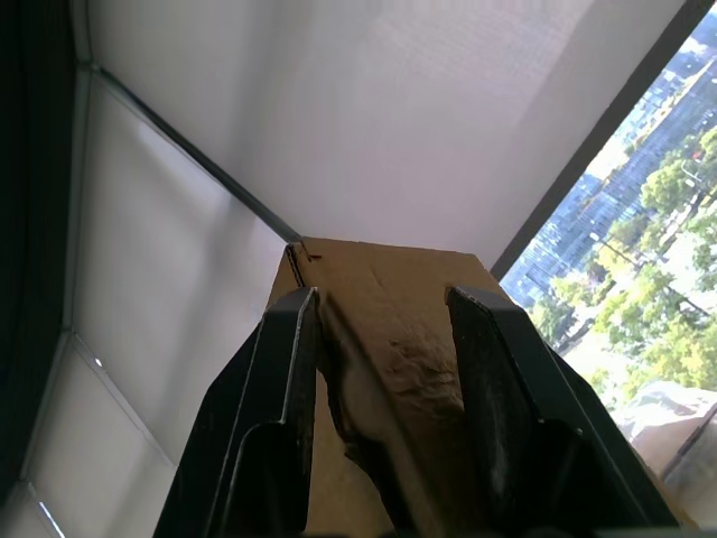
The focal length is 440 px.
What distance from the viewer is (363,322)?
0.102 m

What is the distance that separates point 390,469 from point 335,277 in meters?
0.048

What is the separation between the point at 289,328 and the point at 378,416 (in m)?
0.028

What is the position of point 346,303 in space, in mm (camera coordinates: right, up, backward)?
(-3, -9, -106)

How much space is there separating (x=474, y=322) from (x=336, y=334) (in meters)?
0.033

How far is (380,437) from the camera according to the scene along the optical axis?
0.287 feet

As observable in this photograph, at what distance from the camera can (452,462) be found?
7.9 cm

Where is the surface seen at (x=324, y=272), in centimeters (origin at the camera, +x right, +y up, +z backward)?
(-0.9, -0.1, -11.4)

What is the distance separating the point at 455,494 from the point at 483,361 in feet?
0.075

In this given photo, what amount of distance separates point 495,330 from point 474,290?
0.019m

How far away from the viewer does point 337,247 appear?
124mm

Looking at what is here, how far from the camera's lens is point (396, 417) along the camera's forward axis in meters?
0.085

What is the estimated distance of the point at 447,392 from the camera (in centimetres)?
9.0

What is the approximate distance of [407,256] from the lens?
128 mm

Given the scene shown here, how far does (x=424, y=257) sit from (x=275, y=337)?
69mm

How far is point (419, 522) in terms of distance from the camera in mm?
74

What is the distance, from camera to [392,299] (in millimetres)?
109

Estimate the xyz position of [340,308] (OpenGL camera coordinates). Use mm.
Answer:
(-5, -10, -105)
